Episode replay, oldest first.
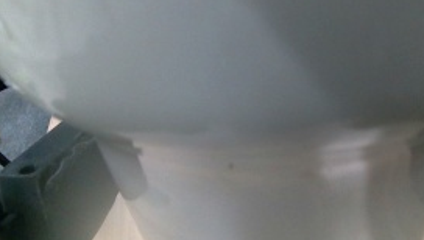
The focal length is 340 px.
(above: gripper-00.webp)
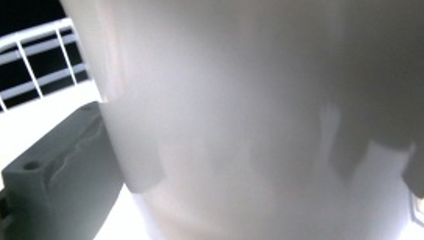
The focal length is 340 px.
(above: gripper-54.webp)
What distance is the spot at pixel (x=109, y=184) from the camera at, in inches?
approx. 3.4 inches
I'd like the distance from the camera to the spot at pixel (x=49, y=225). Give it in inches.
approx. 2.8 inches
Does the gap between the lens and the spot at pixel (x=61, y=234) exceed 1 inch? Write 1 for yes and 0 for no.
1
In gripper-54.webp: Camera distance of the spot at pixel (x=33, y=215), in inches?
approx. 2.7 inches
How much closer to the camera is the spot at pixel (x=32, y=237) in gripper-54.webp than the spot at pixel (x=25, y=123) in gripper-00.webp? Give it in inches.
57.4 inches
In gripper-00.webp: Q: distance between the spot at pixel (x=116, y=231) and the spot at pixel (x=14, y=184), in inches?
approx. 5.6 inches
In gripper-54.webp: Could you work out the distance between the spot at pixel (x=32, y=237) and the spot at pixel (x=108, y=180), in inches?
approx. 0.8 inches
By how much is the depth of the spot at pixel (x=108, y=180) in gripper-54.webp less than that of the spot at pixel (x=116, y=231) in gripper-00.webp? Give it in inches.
4.5 inches
